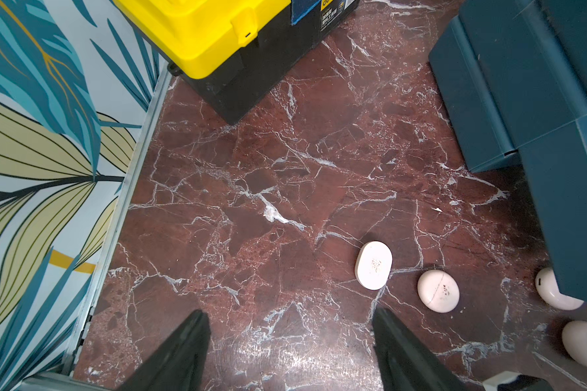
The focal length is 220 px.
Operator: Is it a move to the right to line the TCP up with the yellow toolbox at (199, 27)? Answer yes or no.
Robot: no
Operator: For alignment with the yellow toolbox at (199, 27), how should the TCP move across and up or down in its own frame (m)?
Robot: left: 0.087 metres; up: 0.124 metres
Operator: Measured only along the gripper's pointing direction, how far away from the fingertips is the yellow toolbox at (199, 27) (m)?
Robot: 0.194 metres
